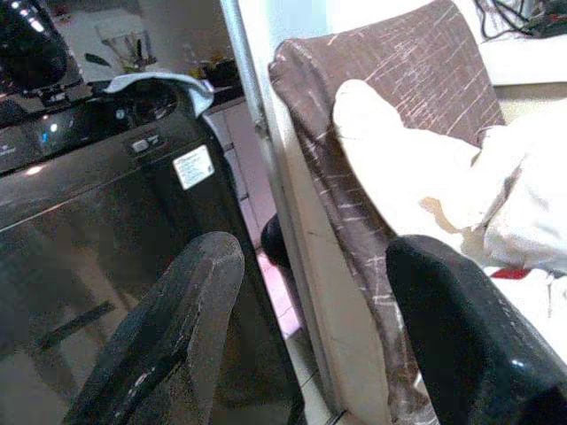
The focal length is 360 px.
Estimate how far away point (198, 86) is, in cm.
53.6
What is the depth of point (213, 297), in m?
0.075
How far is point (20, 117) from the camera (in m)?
0.630
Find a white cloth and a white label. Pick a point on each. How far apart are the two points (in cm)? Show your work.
White cloth: at (199, 90), depth ~ 53.4 cm
White label: at (193, 167), depth ~ 52.6 cm
Offset across the image ~ 11.7 cm
Depth offset = 53.4 - 52.6 = 0.8 cm
Straight-line distance = sqrt(offset across the image**2 + depth offset**2) = sqrt(11.7**2 + 0.8**2) = 11.7 cm
